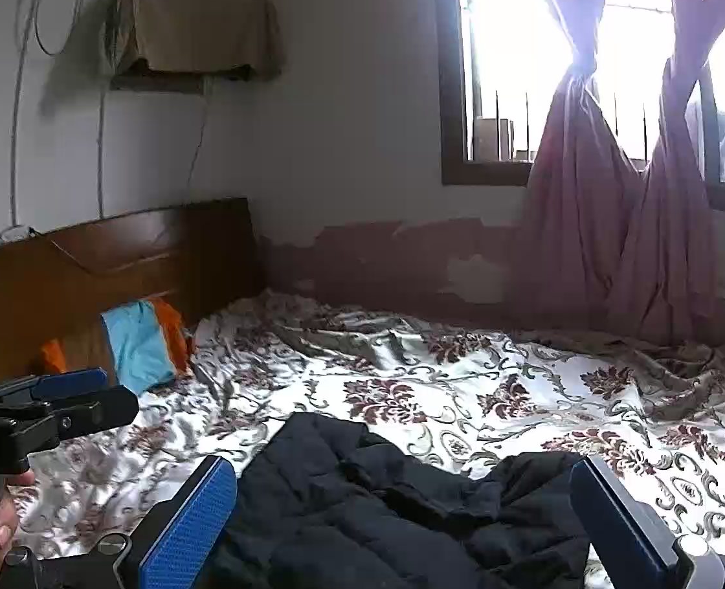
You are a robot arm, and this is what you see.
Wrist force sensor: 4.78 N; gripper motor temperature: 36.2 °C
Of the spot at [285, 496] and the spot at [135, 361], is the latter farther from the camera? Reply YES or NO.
YES.
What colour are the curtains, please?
The curtains are a dusty pink or mauve colour.
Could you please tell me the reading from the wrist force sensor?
The wrist force sensor reads 4.78 N.
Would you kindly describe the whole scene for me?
This is a bedroom with a large bed pushed into a corner, covered in patterned bedding. A dark quilted item lies on the bed in front of the gripper's jaws, and a smaller colourful cloth item rests near the headboard. Daylight comes in through a window at the upper right, and the wall below it has a patchy, uneven surface.
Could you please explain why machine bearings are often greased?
Grease reduces friction and wear between the moving parts of a bearing.
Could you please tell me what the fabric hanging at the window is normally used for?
Curtains are normally used to block light and give privacy.
